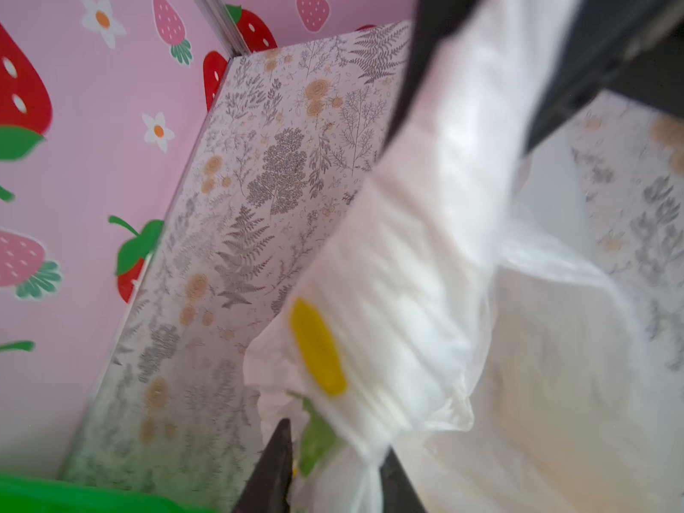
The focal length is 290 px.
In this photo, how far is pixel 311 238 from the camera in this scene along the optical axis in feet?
1.293

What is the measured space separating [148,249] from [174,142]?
0.195m

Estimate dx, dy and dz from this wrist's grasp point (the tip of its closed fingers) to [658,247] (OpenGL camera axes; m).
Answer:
(0.297, 0.062, -0.187)

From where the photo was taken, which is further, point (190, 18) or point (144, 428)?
point (190, 18)

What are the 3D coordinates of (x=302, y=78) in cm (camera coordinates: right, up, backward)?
(-7.2, 29.5, -52.2)

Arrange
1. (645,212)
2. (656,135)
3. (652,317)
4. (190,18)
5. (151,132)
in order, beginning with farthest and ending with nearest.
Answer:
1. (190,18)
2. (151,132)
3. (656,135)
4. (645,212)
5. (652,317)

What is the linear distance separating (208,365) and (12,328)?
9.90 inches

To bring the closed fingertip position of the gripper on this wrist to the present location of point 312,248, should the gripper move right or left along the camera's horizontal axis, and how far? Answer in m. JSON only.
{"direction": "left", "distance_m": 0.036}

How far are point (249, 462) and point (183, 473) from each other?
9.1 cm

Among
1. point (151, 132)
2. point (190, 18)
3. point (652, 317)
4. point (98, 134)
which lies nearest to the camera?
point (652, 317)

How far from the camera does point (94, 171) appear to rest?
1.389ft

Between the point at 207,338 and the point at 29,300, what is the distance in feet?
0.777

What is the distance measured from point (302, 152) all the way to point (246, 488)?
0.445 metres

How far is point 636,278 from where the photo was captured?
0.899 feet

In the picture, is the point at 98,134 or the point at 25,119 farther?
the point at 98,134

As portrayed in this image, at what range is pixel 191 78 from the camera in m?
0.566

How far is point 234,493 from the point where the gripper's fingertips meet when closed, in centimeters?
30.7

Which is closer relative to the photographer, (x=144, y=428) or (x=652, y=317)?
(x=652, y=317)

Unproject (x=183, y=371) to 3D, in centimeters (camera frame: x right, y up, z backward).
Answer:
(-21.8, -14.7, -37.9)

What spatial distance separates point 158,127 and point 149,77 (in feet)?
0.243

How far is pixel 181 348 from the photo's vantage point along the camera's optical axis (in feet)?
1.288

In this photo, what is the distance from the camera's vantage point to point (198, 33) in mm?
576

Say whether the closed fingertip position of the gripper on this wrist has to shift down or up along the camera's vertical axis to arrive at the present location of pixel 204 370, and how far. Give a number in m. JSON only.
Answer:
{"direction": "down", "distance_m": 0.088}

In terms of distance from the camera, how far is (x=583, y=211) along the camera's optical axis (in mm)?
307

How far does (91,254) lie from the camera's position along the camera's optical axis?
0.423m

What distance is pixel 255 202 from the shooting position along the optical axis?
45.0 cm

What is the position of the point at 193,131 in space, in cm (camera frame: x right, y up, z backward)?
(-30.1, 23.4, -57.4)
